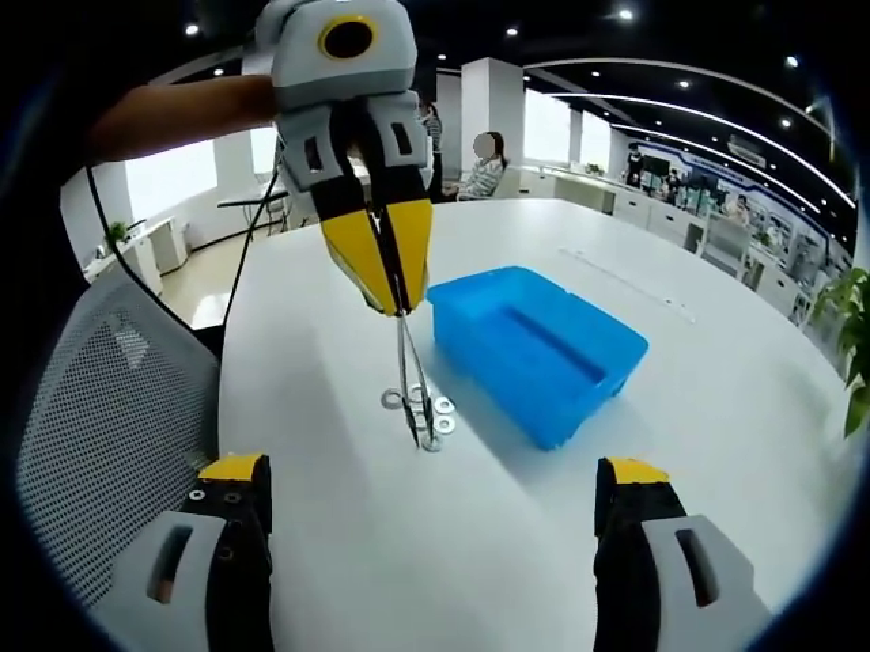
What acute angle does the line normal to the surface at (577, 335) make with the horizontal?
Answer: approximately 9°
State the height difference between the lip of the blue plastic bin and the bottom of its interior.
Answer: approximately 50 millimetres
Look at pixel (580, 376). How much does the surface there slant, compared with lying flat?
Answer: approximately 3°
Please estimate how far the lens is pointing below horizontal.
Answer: approximately 35°
